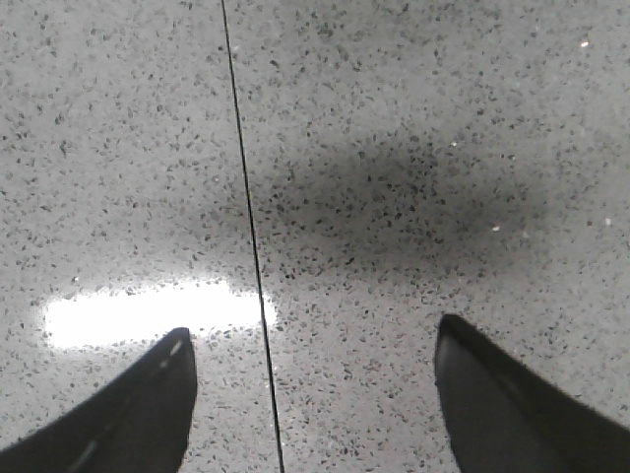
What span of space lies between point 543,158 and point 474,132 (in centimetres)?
3.4

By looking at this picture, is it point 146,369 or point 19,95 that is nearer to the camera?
point 146,369

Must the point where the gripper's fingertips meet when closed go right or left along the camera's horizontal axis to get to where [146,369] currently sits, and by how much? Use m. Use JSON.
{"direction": "left", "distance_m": 0.034}

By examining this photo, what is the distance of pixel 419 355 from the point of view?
0.23m

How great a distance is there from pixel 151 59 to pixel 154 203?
0.06m

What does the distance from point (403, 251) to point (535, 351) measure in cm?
7.9

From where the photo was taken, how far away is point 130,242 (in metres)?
0.22

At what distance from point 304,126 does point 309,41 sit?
0.120 feet

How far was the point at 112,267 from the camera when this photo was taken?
0.714ft

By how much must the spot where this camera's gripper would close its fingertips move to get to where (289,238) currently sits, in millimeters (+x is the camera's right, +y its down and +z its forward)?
(-13, -26, 104)

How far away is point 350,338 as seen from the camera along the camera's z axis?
8.90 inches

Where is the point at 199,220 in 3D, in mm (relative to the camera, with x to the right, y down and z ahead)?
(-51, -2, 218)

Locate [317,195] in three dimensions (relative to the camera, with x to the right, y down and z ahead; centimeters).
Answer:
(0.2, -1.3, 22.0)

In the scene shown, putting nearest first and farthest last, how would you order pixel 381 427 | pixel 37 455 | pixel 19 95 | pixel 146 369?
pixel 37 455
pixel 146 369
pixel 19 95
pixel 381 427

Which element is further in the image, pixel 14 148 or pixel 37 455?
pixel 14 148

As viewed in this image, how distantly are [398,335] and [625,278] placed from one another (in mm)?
110

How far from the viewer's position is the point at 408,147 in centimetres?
22.0

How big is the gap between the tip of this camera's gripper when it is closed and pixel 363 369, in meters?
0.12

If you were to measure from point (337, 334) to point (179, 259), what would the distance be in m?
0.08

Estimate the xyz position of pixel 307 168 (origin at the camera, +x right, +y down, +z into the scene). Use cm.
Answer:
(-0.2, -2.5, 21.9)

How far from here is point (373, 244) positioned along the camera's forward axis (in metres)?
0.22

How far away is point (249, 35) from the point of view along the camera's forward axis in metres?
0.21

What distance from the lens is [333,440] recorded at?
23.0 cm

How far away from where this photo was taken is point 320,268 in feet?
0.73

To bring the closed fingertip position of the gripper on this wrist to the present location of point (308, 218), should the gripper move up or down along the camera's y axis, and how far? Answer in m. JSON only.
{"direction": "up", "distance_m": 0.035}

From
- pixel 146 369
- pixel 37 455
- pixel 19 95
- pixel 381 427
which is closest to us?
pixel 37 455

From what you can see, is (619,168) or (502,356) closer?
(502,356)
